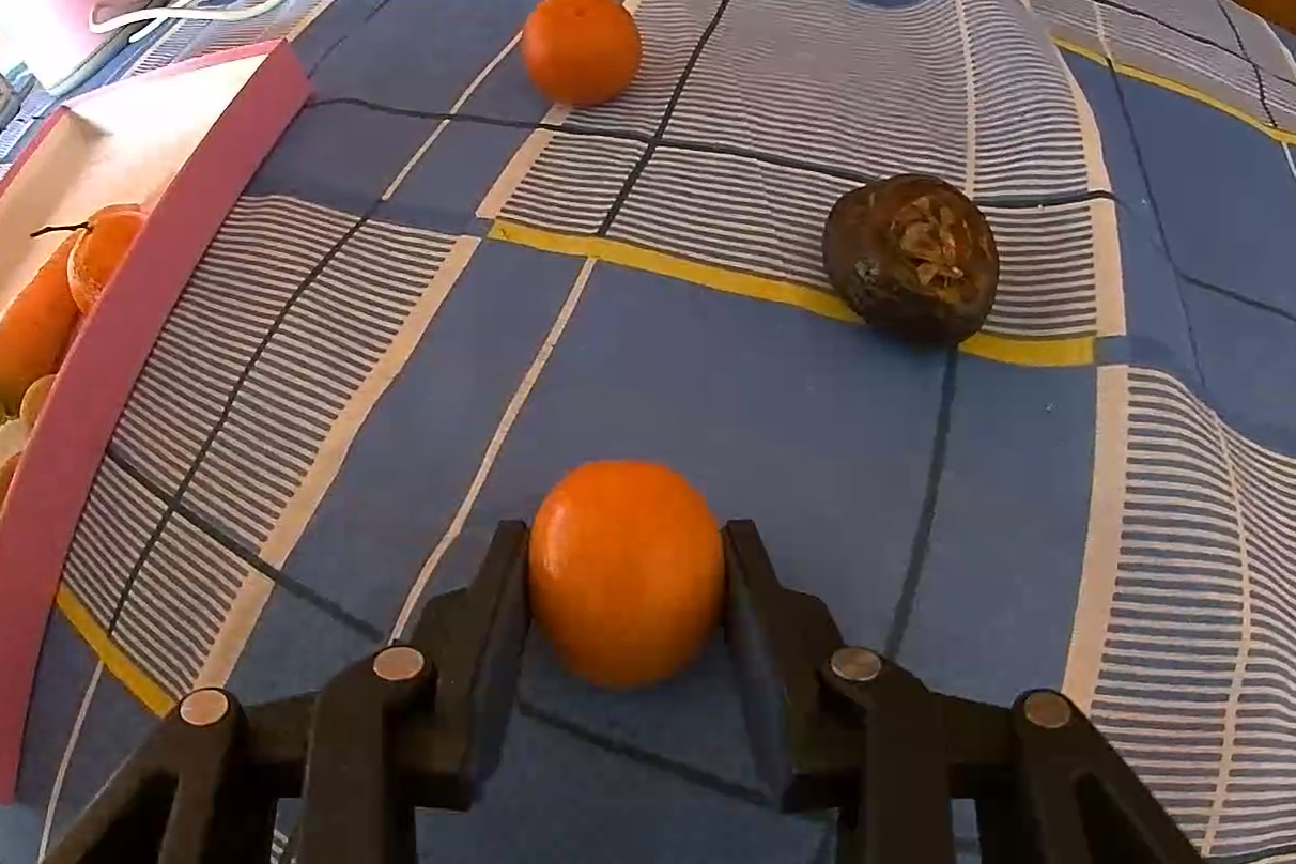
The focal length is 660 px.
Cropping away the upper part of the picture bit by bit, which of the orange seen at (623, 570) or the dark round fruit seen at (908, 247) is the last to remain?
the orange
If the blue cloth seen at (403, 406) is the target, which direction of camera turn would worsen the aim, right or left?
right
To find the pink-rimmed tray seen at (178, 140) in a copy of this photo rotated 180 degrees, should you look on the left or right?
right
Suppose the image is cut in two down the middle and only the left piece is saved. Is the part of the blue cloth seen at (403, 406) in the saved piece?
yes
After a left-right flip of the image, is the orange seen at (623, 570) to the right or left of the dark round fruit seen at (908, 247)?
right
